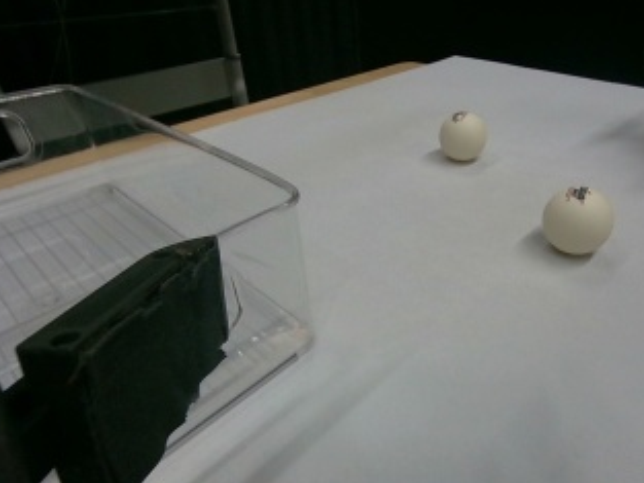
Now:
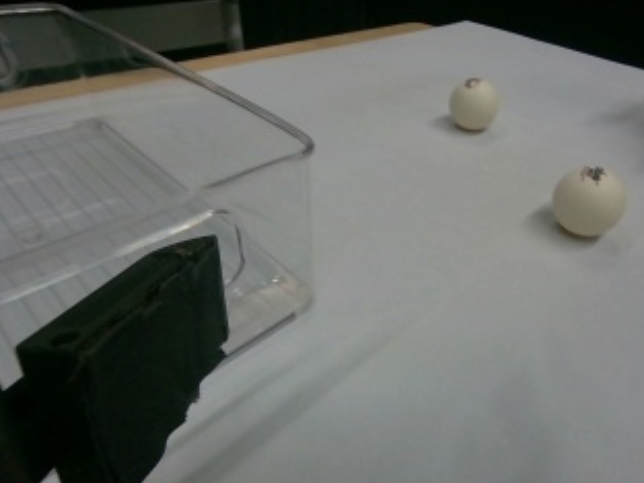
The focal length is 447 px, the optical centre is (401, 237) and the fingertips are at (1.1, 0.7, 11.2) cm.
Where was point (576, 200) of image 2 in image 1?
[564, 221]
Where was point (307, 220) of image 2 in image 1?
[301, 264]
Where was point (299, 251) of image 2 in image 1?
[297, 293]
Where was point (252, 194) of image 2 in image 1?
[249, 242]
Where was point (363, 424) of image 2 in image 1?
[366, 456]
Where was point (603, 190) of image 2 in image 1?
[590, 208]
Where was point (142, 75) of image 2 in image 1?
[145, 139]
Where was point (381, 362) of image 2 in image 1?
[383, 395]
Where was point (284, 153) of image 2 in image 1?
[274, 202]
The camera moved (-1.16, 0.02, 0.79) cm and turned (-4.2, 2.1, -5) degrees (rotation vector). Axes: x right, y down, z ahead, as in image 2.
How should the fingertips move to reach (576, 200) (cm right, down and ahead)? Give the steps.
Same point in image 1: (564, 221)
Lens distortion: small
Without the rotation = (564, 221) rotated by (4.2, -2.1, 5) degrees = (549, 202)
Parallax in x = 549 − 576 = -27 px
Pixels from centre = 549 − 401 = 148 px
Depth = (focal length × move right − pixels from centre × move ahead) ÷ parallax = (447 × (-1.16) − 148 × 0.79) ÷ (-27) = (-518.52 − 116.92) ÷ (-27) = -635.44 ÷ (-27) = 23.5 cm
Right of the camera = (x − centre x) × depth ÷ focal length = (576 − 401) × 23.5 ÷ 447 = 9.2 cm
Down from the camera = (y − centre y) × depth ÷ focal length = (200 − 237) × 23.5 ÷ 447 = -1.9 cm
From the fingertips = (right, down, depth) − fingertips = (9.2, -1.9, 23.5) − (1.1, 0.7, 11.2) = (8.1, -2.6, 12.3) cm
Between the fingers? no
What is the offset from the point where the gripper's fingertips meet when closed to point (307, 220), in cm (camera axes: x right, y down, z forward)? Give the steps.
Same point in image 1: (301, 264)
Lens distortion: small
Without the rotation = (301, 264) rotated by (4.2, -2.1, 5) degrees = (283, 222)
Parallax in x = 283 − 307 = -24 px
Pixels from centre = 283 − 401 = -118 px
Depth = (focal length × move right − pixels from centre × move ahead) ÷ parallax = (447 × (-1.16) − (-118) × 0.79) ÷ (-24) = (-518.52 − (-93.22)) ÷ (-24) = -425.3 ÷ (-24) = 17.7 cm
Right of the camera = (x − centre x) × depth ÷ focal length = (307 − 401) × 17.7 ÷ 447 = -3.7 cm
Down from the camera = (y − centre y) × depth ÷ focal length = (220 − 237) × 17.7 ÷ 447 = -0.7 cm
From the fingertips = (right, down, depth) − fingertips = (-3.7, -0.7, 17.7) − (1.1, 0.7, 11.2) = (-4.8, -1.4, 6.5) cm
Between the fingers? no
